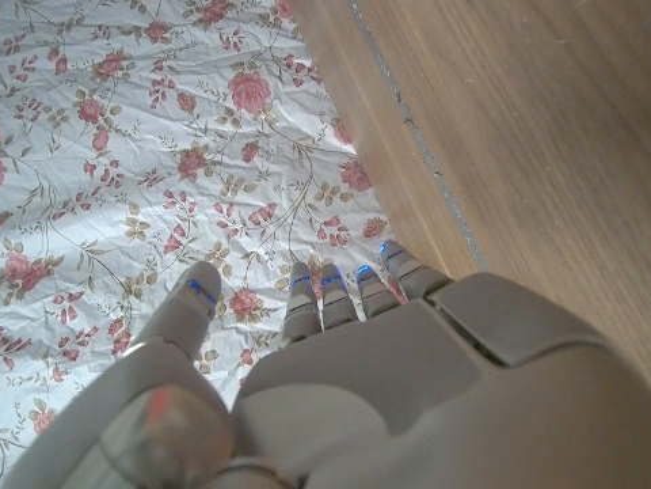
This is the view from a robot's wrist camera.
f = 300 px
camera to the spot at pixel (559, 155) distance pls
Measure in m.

0.161 m, roughly.

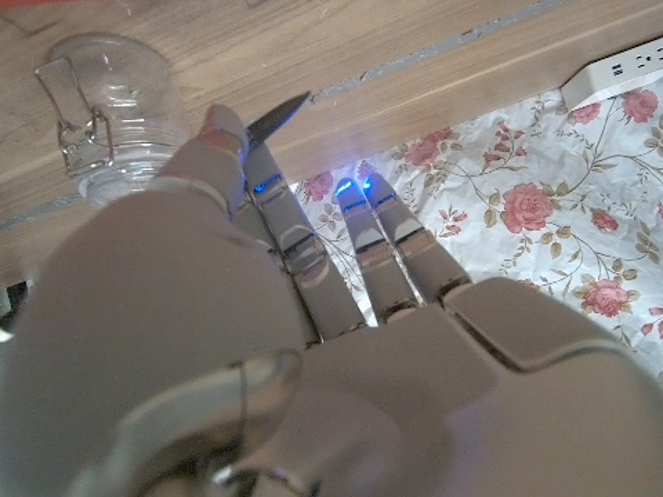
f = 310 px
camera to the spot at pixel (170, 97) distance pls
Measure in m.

0.250 m, roughly.

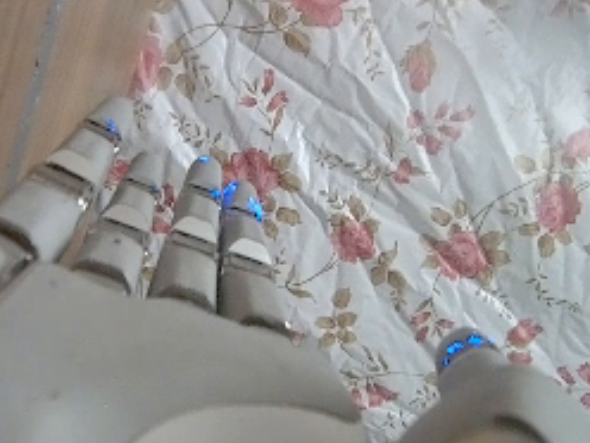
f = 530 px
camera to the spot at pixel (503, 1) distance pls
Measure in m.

0.534 m, roughly.

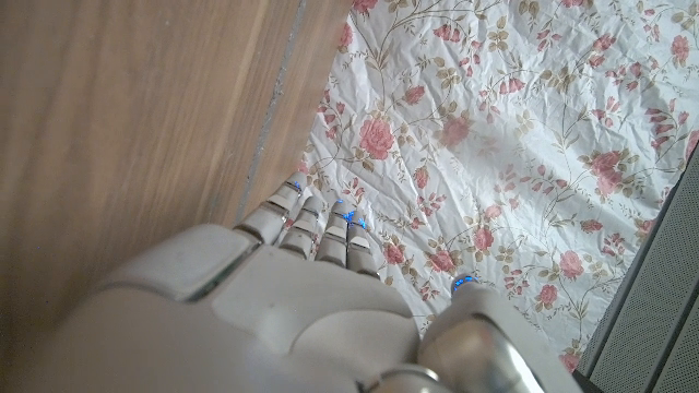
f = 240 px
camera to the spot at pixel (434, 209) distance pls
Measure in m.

0.559 m, roughly.

